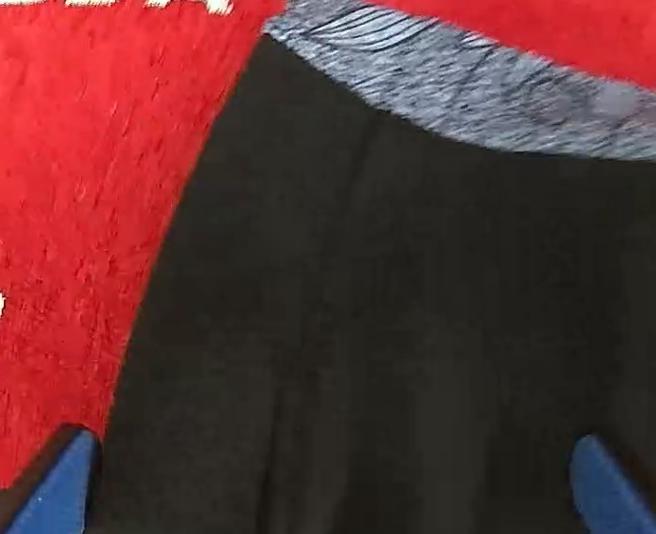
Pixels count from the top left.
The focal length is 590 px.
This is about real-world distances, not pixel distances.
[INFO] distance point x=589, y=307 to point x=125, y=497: 13.7 cm.
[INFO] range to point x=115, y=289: 17.8 cm.
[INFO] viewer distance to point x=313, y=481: 14.8 cm.
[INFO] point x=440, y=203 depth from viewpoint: 16.9 cm.
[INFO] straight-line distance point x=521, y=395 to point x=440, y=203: 6.0 cm.
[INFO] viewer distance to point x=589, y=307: 15.2 cm.
